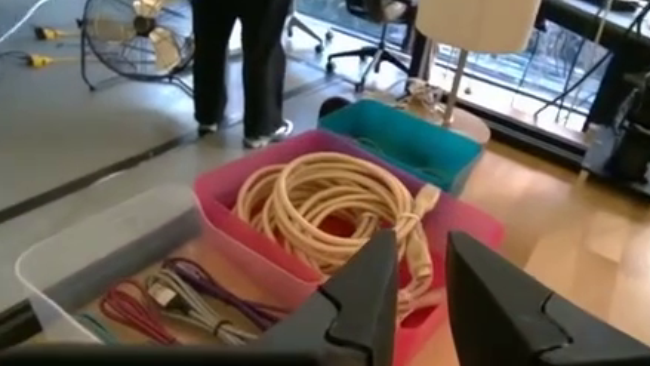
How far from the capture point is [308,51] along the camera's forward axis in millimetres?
3527

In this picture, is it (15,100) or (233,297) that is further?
(15,100)

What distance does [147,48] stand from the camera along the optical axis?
2797mm

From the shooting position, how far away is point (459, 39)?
1.936ft

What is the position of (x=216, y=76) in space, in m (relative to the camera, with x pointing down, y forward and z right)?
(-0.458, 2.097, -0.457)

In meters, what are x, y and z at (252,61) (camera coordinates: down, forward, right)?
(-0.473, 1.888, -0.277)

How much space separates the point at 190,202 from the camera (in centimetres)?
43.3

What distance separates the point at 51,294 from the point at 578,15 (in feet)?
4.055

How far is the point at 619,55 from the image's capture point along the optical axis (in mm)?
1012

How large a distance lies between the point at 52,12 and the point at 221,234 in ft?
12.217

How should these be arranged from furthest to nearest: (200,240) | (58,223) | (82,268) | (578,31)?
(58,223) > (578,31) > (200,240) > (82,268)

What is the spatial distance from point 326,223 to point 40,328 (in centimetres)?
25.0

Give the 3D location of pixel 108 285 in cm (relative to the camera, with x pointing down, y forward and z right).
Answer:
(8.3, 41.4, -17.6)

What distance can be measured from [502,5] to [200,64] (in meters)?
1.680

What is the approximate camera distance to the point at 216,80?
2119 millimetres

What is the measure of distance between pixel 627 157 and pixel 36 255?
718 millimetres

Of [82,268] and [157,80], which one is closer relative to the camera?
[82,268]

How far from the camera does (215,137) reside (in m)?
2.393

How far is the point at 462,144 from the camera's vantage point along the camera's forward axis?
1.989 ft

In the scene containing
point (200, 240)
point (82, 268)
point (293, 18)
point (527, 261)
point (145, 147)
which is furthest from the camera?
point (293, 18)

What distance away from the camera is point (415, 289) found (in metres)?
0.412

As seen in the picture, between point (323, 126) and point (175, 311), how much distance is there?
0.301m

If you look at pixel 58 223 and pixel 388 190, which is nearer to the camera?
pixel 388 190
